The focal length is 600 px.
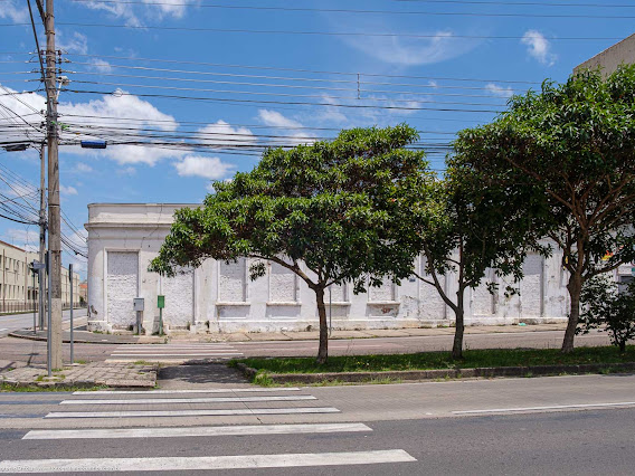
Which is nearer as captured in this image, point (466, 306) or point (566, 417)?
point (566, 417)

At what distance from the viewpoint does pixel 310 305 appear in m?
27.7

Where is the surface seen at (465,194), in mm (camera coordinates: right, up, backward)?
(3568, 1036, -14431)

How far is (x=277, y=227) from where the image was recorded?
39.9 ft

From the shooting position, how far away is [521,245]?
15.5 metres

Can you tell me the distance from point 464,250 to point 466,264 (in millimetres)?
446

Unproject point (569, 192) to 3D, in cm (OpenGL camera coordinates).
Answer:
(621, 111, -1471)

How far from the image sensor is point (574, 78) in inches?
547

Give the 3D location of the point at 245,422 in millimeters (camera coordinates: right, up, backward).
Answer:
(-1004, -2577, -8402)

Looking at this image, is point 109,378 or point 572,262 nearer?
point 109,378

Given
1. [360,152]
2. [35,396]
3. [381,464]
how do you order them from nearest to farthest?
[381,464], [35,396], [360,152]

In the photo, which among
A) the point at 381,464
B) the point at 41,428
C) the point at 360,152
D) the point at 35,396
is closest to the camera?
the point at 381,464

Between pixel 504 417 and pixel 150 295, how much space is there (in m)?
20.4

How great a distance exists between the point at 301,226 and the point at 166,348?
10.9 m

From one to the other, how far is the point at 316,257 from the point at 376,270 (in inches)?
74.4

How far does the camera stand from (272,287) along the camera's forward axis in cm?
2742

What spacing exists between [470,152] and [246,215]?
5.31 m

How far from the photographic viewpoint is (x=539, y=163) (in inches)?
522

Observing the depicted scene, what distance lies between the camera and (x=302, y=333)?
26719 mm

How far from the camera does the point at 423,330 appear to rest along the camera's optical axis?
27.7 m

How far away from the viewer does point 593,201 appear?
1593 cm

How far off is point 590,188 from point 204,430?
10.8 metres

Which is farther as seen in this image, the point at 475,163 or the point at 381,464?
the point at 475,163
